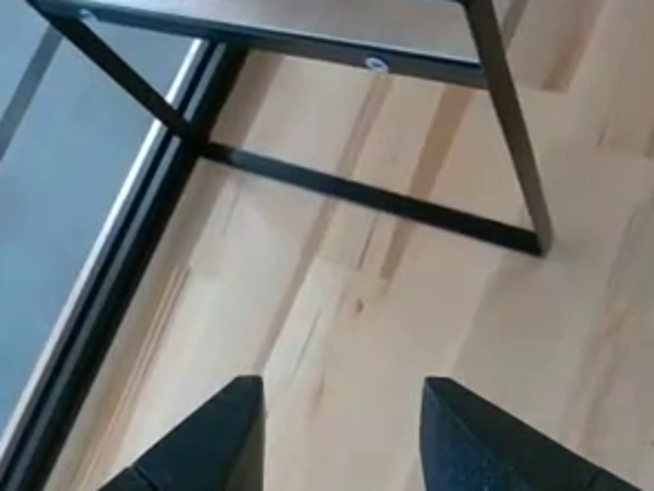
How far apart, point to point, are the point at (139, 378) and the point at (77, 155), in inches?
54.2 inches
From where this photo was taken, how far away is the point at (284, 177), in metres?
0.393 metres
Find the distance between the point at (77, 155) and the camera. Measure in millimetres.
1647 millimetres
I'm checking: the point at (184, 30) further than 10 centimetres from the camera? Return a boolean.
true
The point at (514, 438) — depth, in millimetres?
83 millimetres
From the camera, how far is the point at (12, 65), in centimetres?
184.3 centimetres
